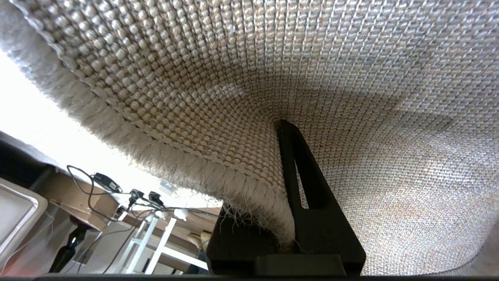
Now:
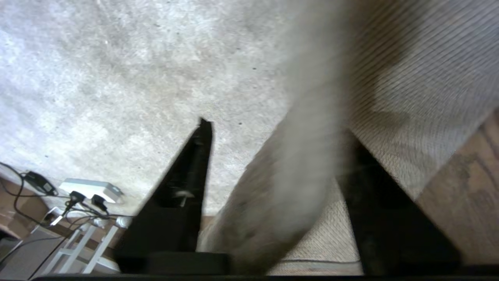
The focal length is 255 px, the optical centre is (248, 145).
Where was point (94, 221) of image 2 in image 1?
[156, 213]
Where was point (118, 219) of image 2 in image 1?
[176, 211]
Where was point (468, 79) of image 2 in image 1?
out of view
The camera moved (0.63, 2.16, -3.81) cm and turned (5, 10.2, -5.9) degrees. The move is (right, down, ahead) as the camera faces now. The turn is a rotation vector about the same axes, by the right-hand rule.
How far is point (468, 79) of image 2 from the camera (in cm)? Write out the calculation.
In image 1: out of view, so can't triangulate
Depth by eye ≈ 16.5 cm
